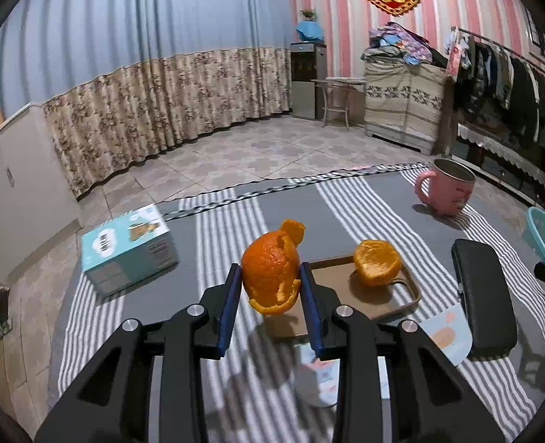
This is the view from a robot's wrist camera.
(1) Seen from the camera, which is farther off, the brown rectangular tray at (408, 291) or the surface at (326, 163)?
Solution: The surface at (326, 163).
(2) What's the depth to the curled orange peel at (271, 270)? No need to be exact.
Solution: 0.1 m.
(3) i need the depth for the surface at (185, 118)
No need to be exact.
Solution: 1.9 m.
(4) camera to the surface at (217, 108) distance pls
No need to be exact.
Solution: 2.1 m.
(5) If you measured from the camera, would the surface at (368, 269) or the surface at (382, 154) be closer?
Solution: The surface at (368, 269).
